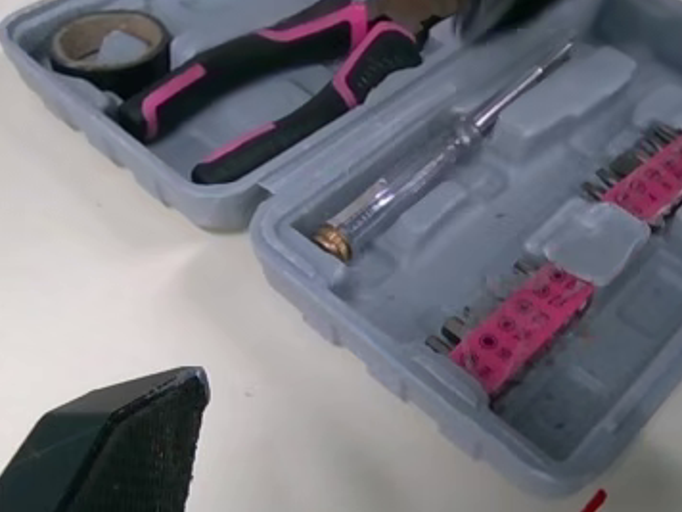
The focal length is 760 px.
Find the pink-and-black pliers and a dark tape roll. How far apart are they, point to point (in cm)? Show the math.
Pink-and-black pliers: at (380, 33), depth ≈ 27.4 cm
Dark tape roll: at (77, 39), depth ≈ 27.2 cm
Offset across the image ≈ 11.0 cm
Depth offset = 27.4 − 27.2 = 0.2 cm
Total distance = √(offset across the image² + depth offset²) = √(11.0² + 0.2²) = 11.0 cm
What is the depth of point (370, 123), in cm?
24.7
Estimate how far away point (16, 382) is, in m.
0.209
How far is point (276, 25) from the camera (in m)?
0.277
